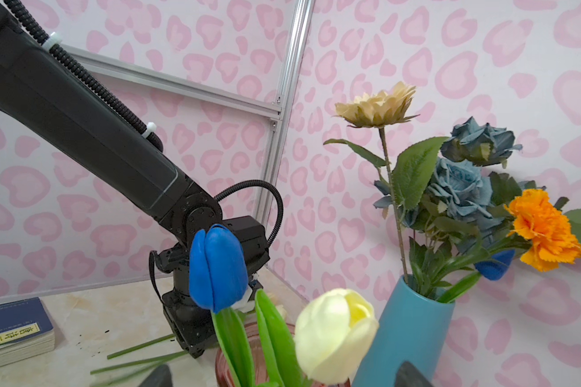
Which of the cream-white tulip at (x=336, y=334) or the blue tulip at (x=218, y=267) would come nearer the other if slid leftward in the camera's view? The cream-white tulip.
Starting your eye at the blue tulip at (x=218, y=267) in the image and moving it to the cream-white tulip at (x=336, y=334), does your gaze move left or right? Right.
